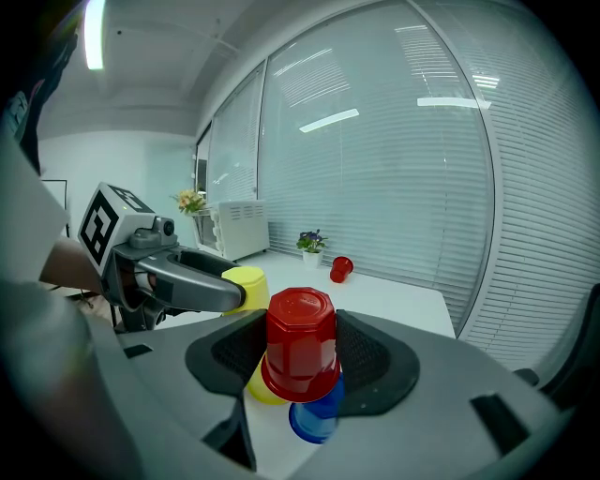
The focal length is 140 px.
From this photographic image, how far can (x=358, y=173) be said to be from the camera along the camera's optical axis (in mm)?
480

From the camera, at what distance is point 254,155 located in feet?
2.65

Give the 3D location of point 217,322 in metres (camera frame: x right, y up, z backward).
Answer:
(-0.046, -0.045, -0.064)

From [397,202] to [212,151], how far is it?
1.88 metres

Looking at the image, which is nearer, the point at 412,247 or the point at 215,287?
the point at 215,287

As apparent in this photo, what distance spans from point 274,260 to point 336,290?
13.58 inches

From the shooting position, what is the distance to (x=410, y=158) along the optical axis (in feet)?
1.18

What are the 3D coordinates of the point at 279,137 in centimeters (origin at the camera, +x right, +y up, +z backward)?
(-11.8, 57.5, -68.1)

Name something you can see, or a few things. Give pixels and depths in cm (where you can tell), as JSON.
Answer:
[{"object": "upside-down red cup", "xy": [303, 338], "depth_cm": 7.4}, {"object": "blue cup", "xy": [318, 414]}]

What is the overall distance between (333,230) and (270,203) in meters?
0.41

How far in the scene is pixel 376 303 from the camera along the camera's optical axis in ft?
1.05

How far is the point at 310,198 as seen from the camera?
24.70 inches

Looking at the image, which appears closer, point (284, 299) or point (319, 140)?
point (284, 299)

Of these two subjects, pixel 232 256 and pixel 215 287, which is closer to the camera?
pixel 215 287

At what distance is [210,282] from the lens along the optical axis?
0.10 metres

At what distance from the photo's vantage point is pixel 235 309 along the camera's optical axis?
0.370 ft

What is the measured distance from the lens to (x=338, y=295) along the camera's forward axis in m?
0.37

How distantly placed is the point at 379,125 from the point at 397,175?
208mm
